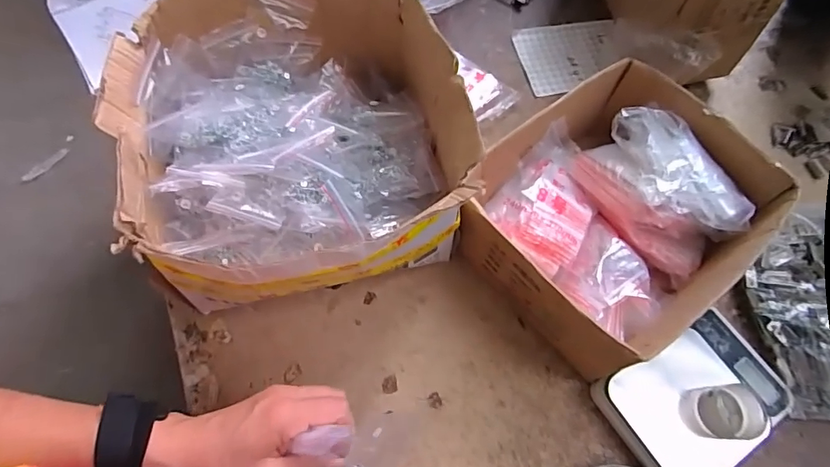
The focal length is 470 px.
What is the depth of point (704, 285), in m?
0.51
